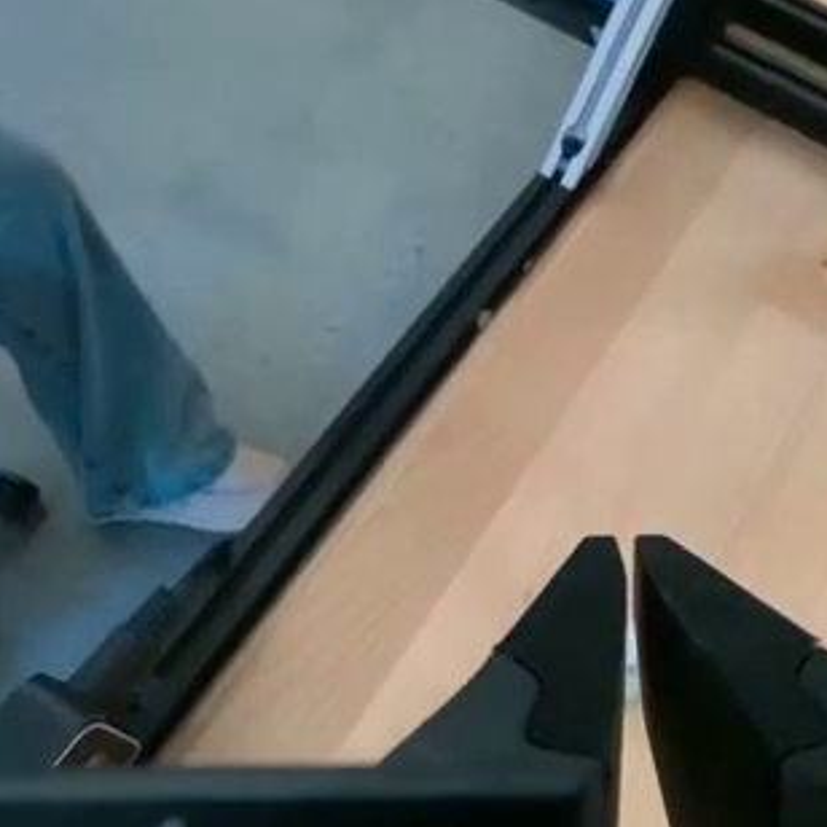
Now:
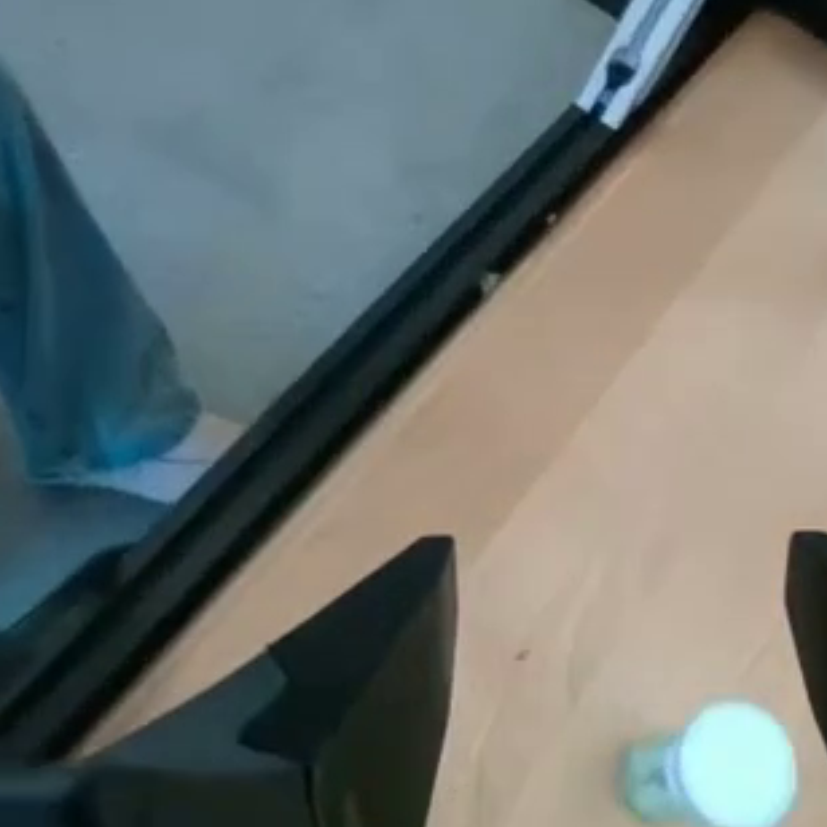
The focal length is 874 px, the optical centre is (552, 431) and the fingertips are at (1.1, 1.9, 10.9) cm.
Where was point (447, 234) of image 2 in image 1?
[449, 284]
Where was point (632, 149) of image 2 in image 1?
[588, 202]
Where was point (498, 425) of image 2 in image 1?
[495, 430]
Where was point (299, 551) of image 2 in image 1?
[351, 541]
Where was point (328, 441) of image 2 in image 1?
[374, 455]
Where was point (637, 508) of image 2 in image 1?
[604, 487]
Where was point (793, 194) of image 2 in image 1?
[716, 227]
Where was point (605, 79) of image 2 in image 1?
[561, 150]
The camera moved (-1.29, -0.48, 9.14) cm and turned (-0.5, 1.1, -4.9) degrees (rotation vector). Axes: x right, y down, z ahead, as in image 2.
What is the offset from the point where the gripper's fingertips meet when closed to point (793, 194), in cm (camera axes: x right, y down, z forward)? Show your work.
Match in image 1: (716, 227)
Lens distortion: small
With the camera's turn undone = (716, 227) rotated by (0.5, -1.1, 4.9) degrees = (716, 234)
Disparity in x = 716 - 793 = -77 px
Pixels from centre = 716 - 552 = 164 px
Depth = (focal length × move right - pixels from centre × move ahead) / disparity = (874 × (-1.29) - 164 × 9.14) / (-77) = (-1127.46 - 1498.96) / (-77) = -2626.42 / (-77) = 34.1 cm
Right of the camera = (x - centre x) × depth / focal length = (793 - 552) × 34.1 / 874 = 9.4 cm
Down from the camera = (y - centre y) × depth / focal length = (194 - 431) × 34.1 / 874 = -9.2 cm
Offset = (right, down, depth) - fingertips = (9.4, -9.2, 34.1) - (1.1, 1.9, 10.9) = (8.3, -11.1, 23.2) cm
Between the fingers? no
